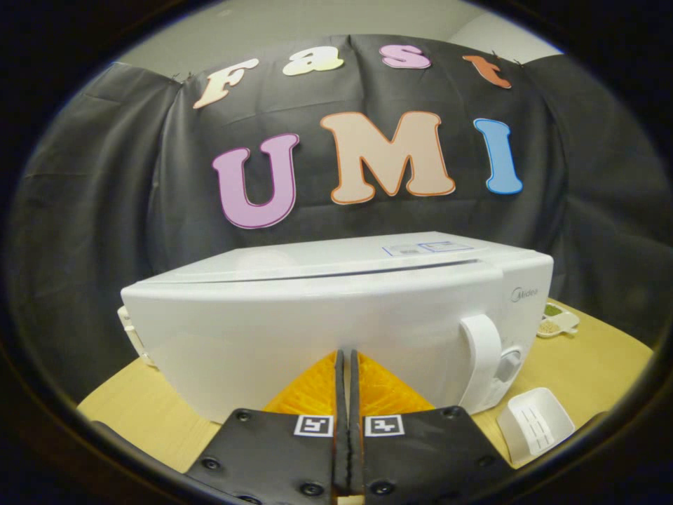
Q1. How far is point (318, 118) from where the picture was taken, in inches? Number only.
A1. 23.0

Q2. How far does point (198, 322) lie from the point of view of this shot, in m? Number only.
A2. 0.143

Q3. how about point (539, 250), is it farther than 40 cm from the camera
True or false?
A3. True

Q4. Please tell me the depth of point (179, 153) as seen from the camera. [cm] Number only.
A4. 66.2

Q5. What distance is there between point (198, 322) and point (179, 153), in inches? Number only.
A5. 35.1

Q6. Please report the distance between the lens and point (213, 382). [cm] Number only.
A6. 15.5

